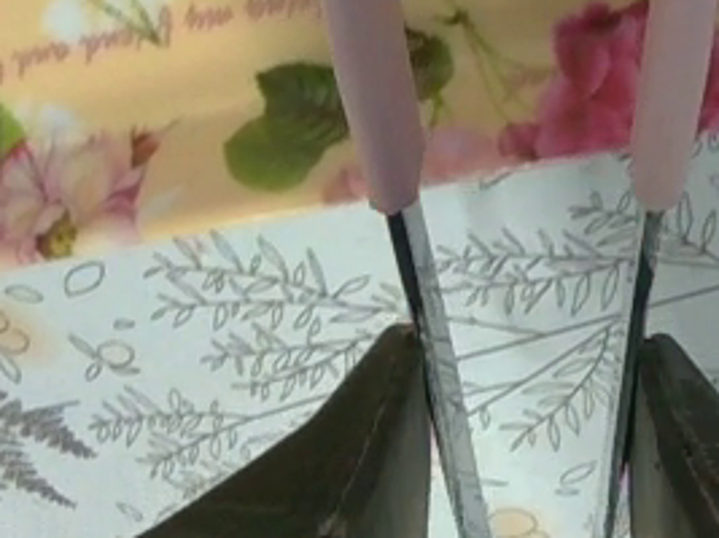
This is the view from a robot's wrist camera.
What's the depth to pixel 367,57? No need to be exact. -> 14 centimetres
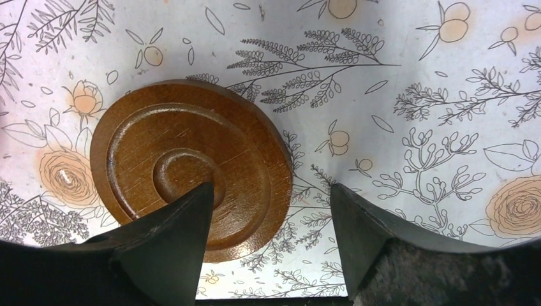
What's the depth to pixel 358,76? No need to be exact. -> 13 centimetres
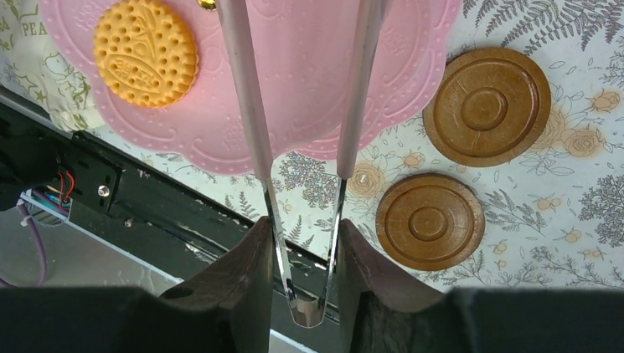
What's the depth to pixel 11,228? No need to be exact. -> 50 centimetres
